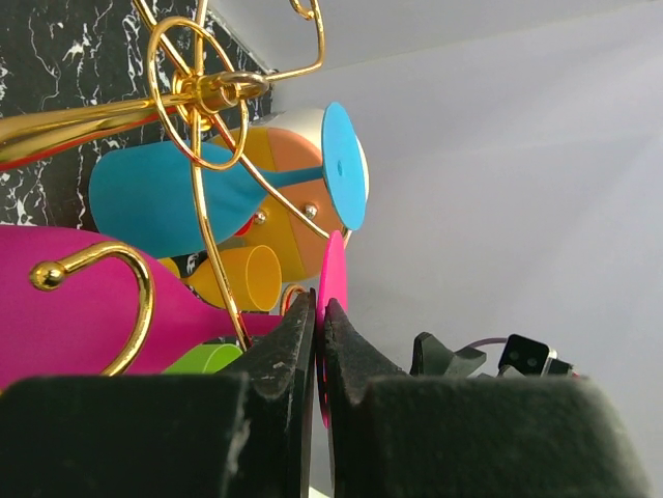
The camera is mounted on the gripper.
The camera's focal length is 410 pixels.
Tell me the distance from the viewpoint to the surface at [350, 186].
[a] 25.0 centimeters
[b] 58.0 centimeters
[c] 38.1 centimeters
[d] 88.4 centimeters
[a] 25.0 centimeters
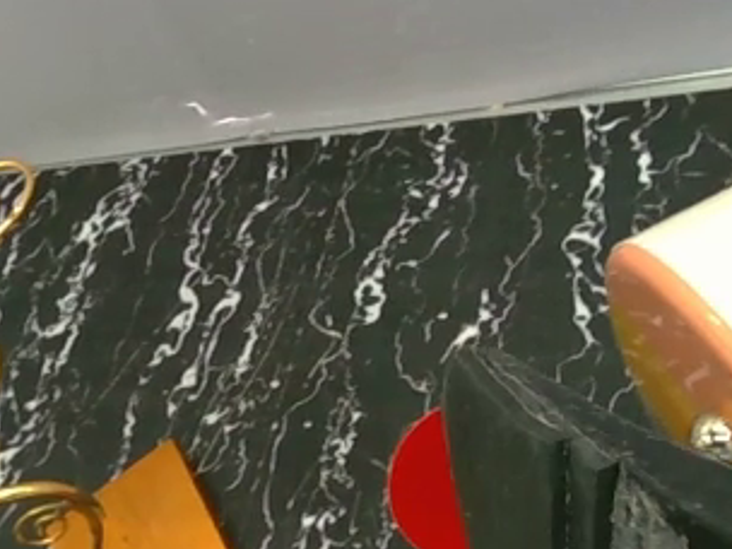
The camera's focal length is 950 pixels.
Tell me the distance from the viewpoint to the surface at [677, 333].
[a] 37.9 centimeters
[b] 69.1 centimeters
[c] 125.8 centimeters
[a] 37.9 centimeters
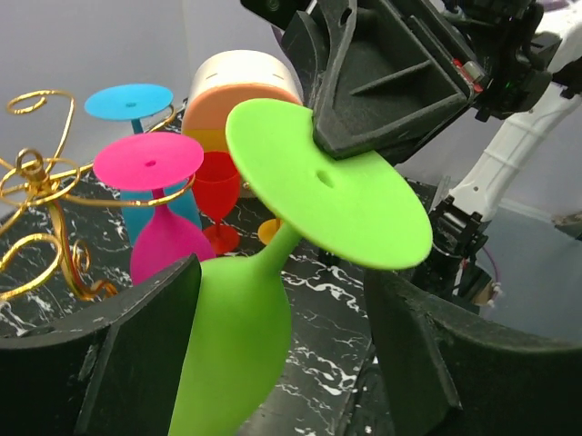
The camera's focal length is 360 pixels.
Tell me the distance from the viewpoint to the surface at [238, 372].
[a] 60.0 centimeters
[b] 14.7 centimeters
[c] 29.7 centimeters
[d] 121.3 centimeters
[b] 14.7 centimeters
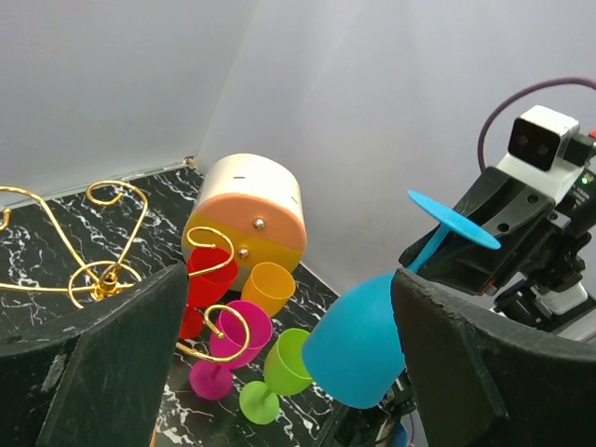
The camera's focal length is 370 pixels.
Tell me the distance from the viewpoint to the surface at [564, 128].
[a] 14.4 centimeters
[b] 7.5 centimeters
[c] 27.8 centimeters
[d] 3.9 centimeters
[c] 27.8 centimeters
